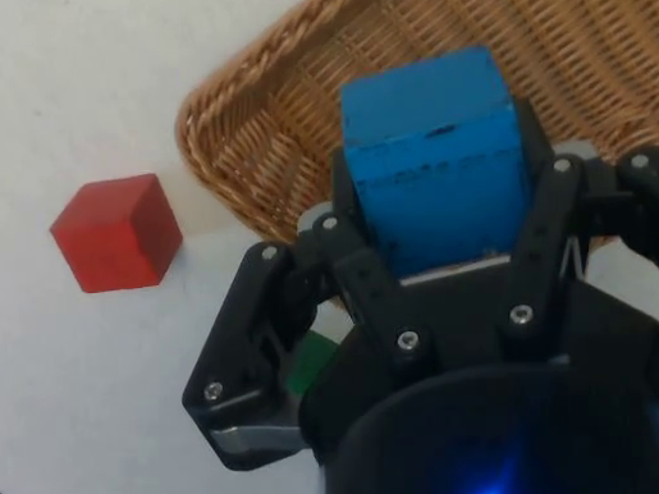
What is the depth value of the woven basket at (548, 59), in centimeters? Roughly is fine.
39 centimeters
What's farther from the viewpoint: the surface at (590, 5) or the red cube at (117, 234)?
The red cube at (117, 234)
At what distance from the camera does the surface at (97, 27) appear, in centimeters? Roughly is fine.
43 centimeters
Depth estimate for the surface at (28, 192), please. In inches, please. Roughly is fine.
19 inches
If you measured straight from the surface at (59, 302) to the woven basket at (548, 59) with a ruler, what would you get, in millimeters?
360 millimeters
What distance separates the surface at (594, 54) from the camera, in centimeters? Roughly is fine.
39 centimeters
